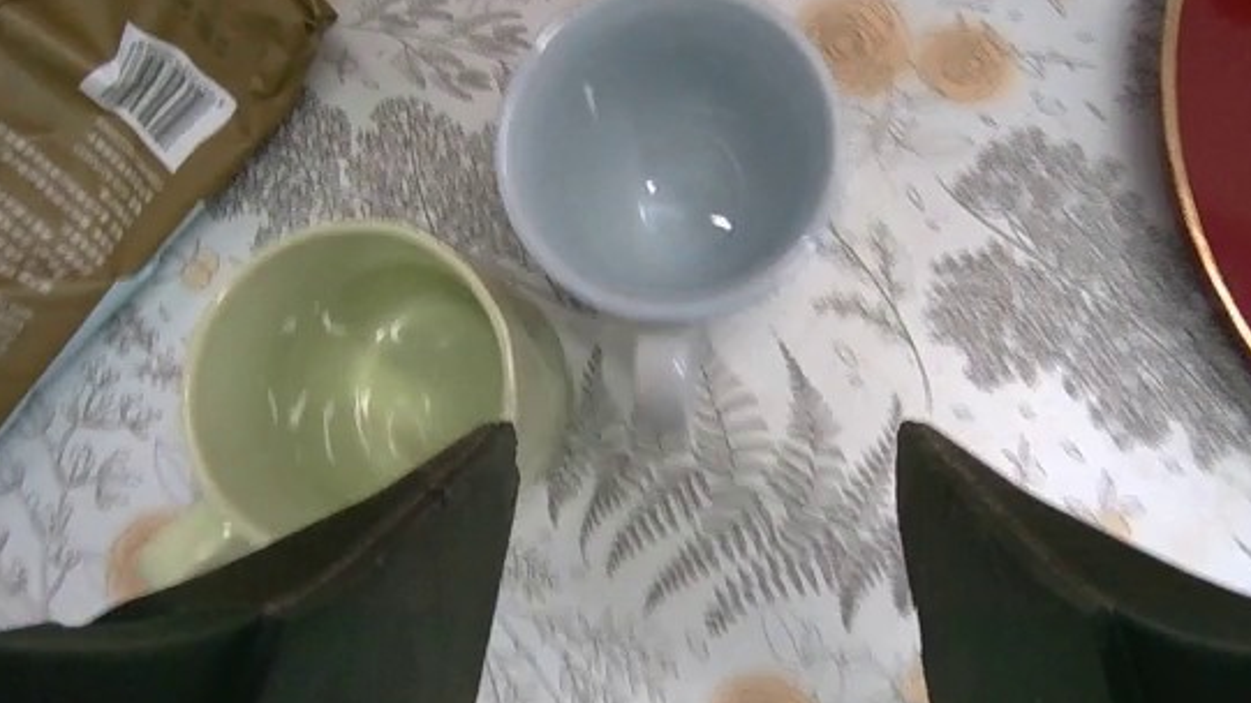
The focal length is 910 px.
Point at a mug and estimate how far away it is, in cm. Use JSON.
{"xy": [669, 116], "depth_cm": 26.8}
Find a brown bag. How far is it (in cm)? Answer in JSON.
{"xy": [149, 24], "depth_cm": 30.2}
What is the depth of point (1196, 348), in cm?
30.3
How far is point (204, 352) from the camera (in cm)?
23.0
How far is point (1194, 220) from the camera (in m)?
0.28
